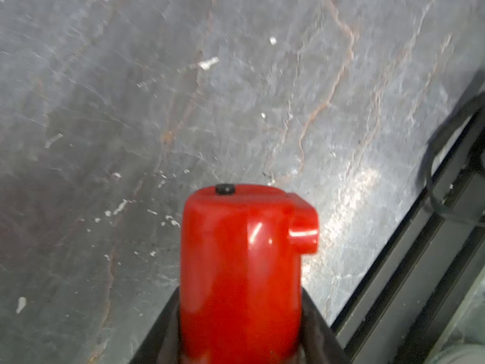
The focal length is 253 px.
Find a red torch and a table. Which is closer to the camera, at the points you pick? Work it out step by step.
Red torch: at (242, 256), depth ~ 6.5 cm
Table: at (38, 79), depth ~ 20.5 cm
Compare the depths: 6.5 < 20.5
Answer: red torch
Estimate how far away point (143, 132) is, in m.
0.200
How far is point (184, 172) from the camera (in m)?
0.196
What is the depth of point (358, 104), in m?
0.199
